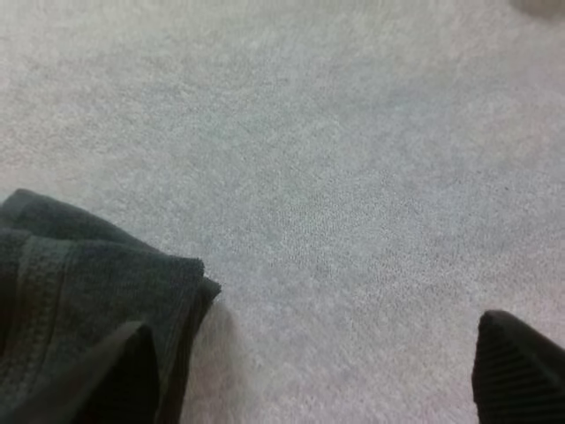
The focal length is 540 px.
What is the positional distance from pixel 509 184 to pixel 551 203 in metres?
0.038

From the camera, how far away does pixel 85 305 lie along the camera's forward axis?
0.332 m

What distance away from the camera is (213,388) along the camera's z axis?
0.373 m

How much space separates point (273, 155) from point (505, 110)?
0.701 ft

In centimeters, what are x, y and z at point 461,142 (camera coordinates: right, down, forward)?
(14.3, -6.8, 46.5)

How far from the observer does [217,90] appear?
0.453 meters

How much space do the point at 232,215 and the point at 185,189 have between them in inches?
1.65

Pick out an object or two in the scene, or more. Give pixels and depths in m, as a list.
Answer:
- dark grey-green folded towel (83,291): 0.332 m

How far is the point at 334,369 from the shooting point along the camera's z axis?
15.29 inches

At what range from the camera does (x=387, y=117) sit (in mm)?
464

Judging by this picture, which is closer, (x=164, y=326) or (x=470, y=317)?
(x=164, y=326)

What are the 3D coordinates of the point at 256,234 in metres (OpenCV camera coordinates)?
(-0.030, 0.010, 0.415)

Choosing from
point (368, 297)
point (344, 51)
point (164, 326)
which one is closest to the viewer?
point (164, 326)

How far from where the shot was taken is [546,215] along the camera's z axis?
0.451 m

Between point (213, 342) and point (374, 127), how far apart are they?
0.222 meters

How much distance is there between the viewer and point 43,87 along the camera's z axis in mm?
433

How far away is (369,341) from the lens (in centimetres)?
39.8
